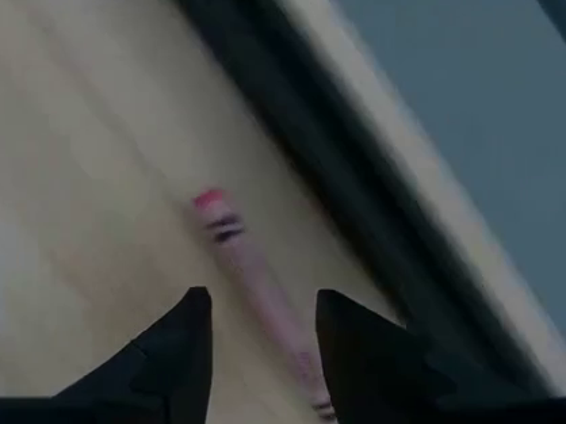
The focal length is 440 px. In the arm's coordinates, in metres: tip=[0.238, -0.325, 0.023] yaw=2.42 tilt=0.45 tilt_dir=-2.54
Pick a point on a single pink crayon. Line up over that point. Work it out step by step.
Single pink crayon: at (251, 282)
Spot straight below the gripper: (255, 299)
Error right in the picture ≈ -0.001 m
Error up in the picture ≈ 0.006 m
Picture right, in the arm's axes = (cos(yaw), sin(yaw)) = (cos(2.42), sin(2.42)) = (-0.751, 0.661)
Picture up, in the arm's axes = (-sin(yaw), cos(yaw)) = (-0.661, -0.751)
Move = error right × picture right + error up × picture up = -0.001 × (-0.751, 0.661) + 0.006 × (-0.661, -0.751) = (-0.003, -0.005) m
Goal = tip + move = (0.238, -0.325) + (-0.003, -0.005) = (0.235, -0.330) m
Length of the move = √((-0.003)² + (-0.005)²) = 0.006 m
Lined up to begin with (within 0.02 m)? 0.006 < 0.02, so yes
